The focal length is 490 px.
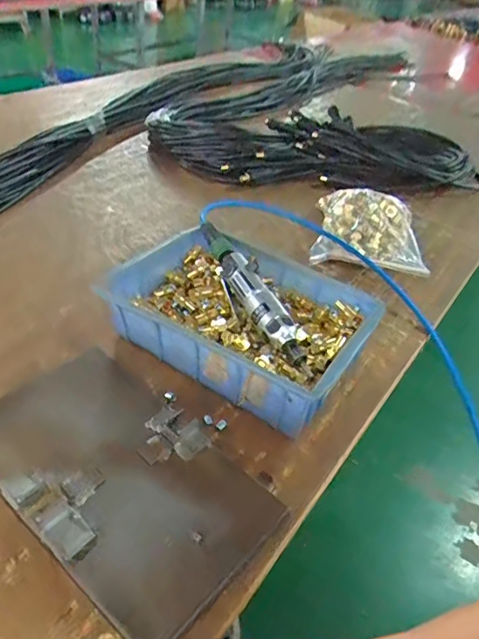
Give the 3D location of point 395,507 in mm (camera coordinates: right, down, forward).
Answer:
(455, 547, 1444)

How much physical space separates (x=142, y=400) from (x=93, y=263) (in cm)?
30.5

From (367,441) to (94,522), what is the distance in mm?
1140

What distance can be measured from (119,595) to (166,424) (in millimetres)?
161

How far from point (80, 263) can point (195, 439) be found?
0.384 meters

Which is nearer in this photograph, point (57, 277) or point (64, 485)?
point (64, 485)

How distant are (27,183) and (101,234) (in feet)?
0.734

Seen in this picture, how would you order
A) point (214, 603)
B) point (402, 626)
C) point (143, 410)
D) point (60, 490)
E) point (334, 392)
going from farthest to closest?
1. point (402, 626)
2. point (334, 392)
3. point (143, 410)
4. point (60, 490)
5. point (214, 603)

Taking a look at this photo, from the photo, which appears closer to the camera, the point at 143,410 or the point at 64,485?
the point at 64,485

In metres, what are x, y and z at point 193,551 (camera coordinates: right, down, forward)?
(-0.039, 0.199, 0.425)

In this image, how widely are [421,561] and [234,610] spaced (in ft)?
4.036

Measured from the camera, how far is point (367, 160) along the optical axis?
1.064 meters

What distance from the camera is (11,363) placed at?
589mm

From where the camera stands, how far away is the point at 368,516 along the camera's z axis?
145.2 centimetres

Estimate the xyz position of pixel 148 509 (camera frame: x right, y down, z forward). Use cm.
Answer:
(-8.3, 17.3, 45.1)

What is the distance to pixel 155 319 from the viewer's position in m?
0.553

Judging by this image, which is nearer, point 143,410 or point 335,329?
point 143,410

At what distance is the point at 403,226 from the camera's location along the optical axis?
872mm

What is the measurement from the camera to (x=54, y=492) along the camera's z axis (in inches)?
17.54

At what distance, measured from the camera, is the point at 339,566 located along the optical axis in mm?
1443

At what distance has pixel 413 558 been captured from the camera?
142.8 centimetres

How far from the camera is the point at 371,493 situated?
1453 mm

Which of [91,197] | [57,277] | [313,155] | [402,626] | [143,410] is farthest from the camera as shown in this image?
[402,626]
